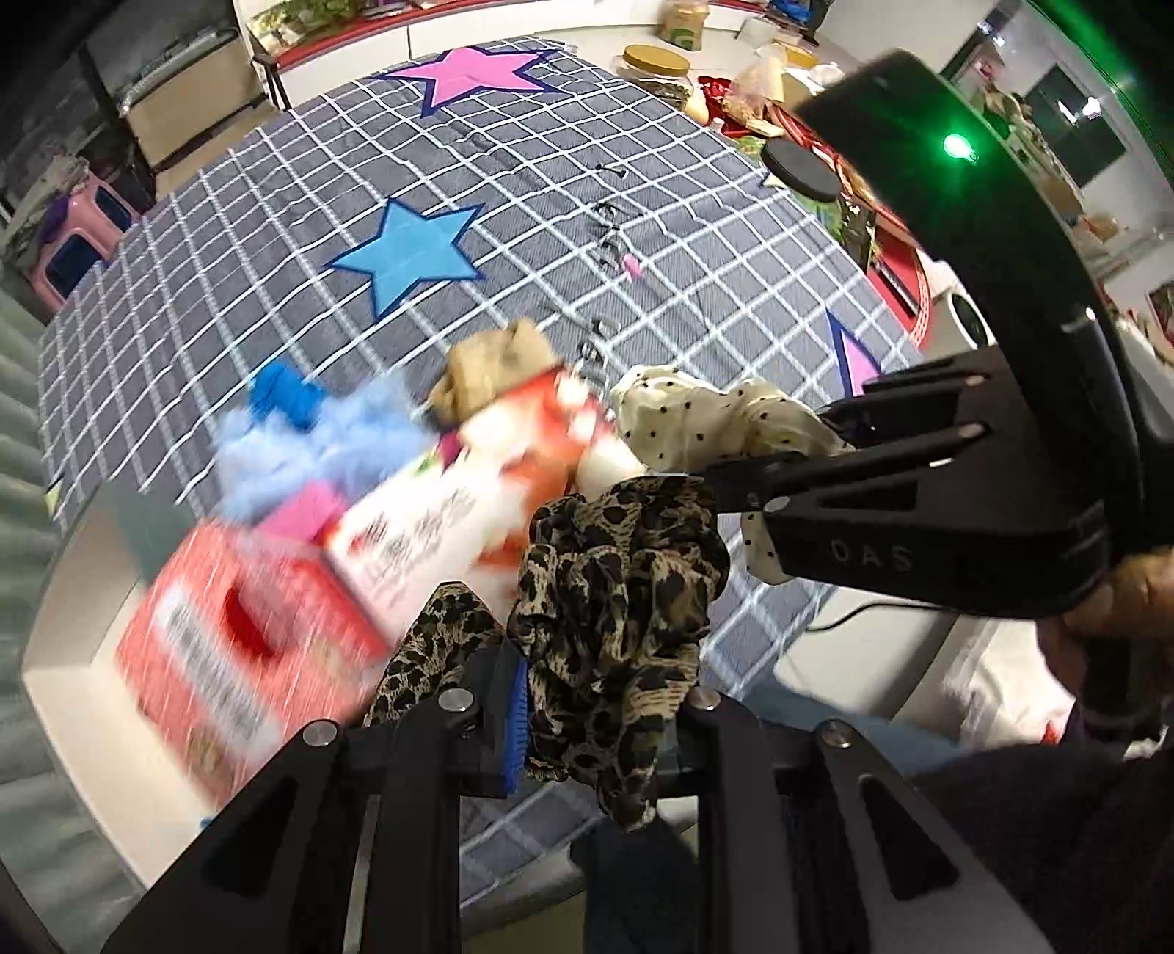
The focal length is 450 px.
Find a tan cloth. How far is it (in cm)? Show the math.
Position in the image: (491, 362)
Endpoints: (428, 401), (541, 333)
Size in the image = sqrt((541 - 428)^2 + (401 - 333)^2) = 132 px
True size ≈ 7.6 cm
Distance = focal length * true size / size in the image = 450 * 7.6 / 132 = 25.9 cm
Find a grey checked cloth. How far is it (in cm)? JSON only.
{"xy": [221, 282], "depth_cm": 26.4}
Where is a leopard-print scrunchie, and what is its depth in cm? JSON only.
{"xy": [621, 577], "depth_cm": 8.5}
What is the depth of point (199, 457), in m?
0.24
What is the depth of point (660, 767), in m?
0.07
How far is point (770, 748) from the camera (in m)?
0.07
